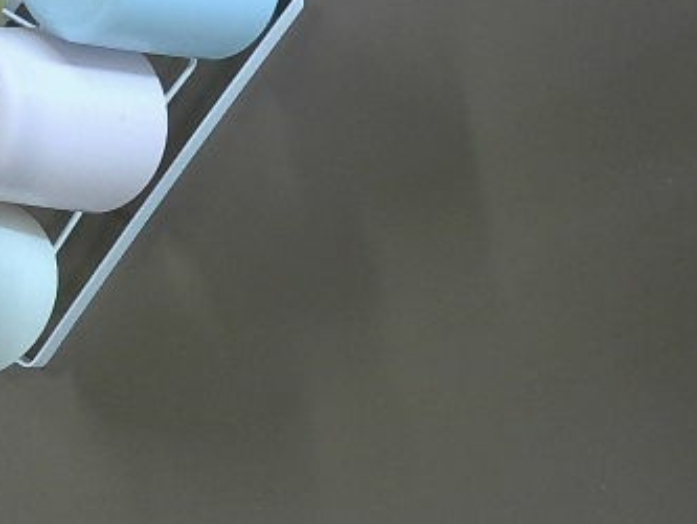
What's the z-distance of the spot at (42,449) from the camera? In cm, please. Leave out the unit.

46.8

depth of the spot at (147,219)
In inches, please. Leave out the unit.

18.7

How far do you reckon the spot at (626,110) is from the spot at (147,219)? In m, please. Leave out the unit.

0.233

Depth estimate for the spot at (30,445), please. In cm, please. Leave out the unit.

47.0

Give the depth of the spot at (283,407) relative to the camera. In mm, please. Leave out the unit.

457

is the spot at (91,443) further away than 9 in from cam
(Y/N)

Y

